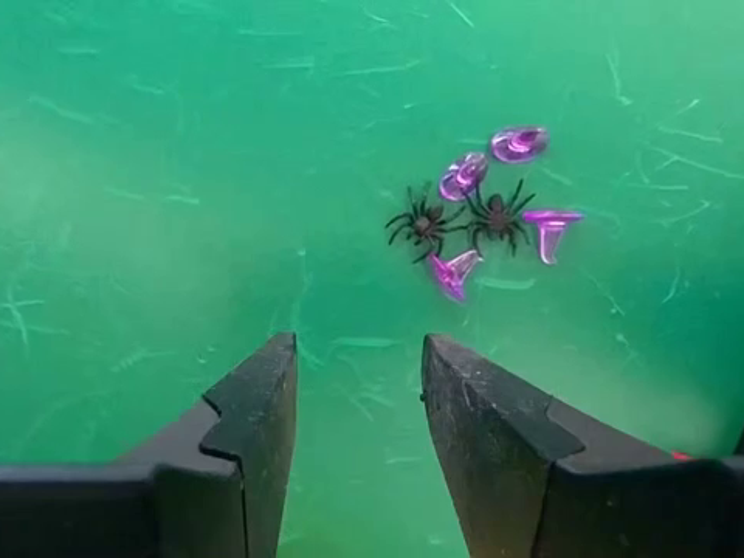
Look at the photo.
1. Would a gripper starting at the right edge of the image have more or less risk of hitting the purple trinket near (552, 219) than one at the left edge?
more
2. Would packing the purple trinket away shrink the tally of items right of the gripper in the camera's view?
yes
